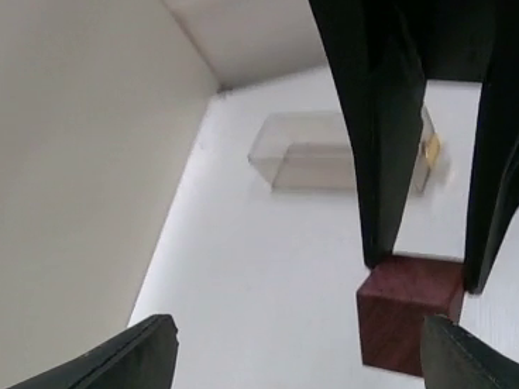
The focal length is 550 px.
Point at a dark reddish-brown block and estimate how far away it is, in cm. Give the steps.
Pixel: (406, 288)
Edge pixels: (400, 370), (414, 257)
Size in pixels = √((414 - 400)² + (370 - 257)²) = 114 px
Real size ≈ 3.8 cm
Distance from the camera = focal length · real size / size in pixels = 550 · 3.8 / 114 = 18.3 cm
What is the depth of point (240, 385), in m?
0.610
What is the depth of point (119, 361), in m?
0.110
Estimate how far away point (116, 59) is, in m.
0.751
